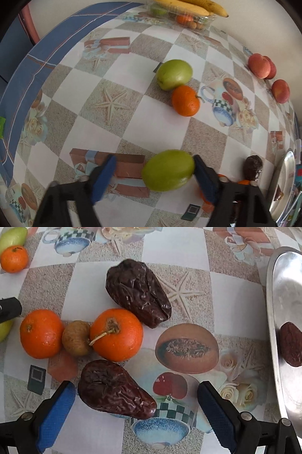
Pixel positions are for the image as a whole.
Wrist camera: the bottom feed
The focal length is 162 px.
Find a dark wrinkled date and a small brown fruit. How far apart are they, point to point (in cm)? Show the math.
Dark wrinkled date: at (113, 389), depth ≈ 9.2 cm
Small brown fruit: at (76, 337), depth ≈ 10.4 cm
Offset across the image ≈ 4.0 cm
Depth offset = 10.4 - 9.2 = 1.2 cm
Straight-line distance = √(offset across the image² + depth offset²) = √(4.0² + 1.2²) = 4.2 cm
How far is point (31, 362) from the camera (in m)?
0.12
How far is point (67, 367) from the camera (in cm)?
12.1
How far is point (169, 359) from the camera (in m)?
0.12
